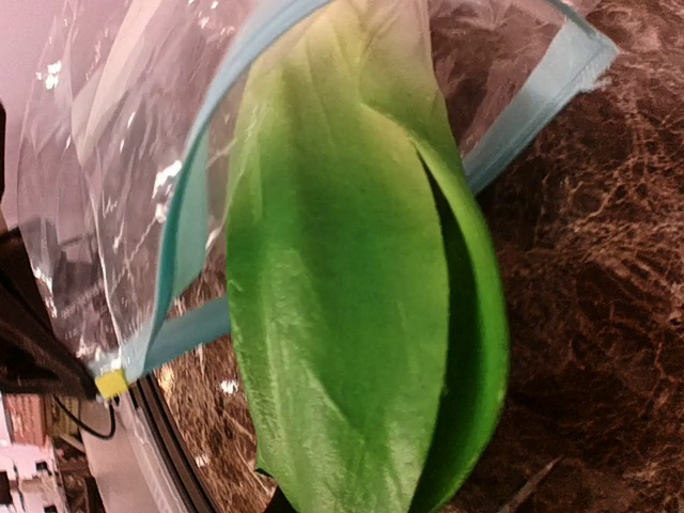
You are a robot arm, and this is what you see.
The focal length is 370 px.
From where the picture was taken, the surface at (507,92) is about 99 mm away.
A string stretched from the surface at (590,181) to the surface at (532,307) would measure 39 mm.
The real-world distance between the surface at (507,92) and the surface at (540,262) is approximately 55 mm.
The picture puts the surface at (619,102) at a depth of 74 mm.
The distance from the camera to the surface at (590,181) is 81 mm.
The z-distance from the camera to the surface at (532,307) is 91 mm.
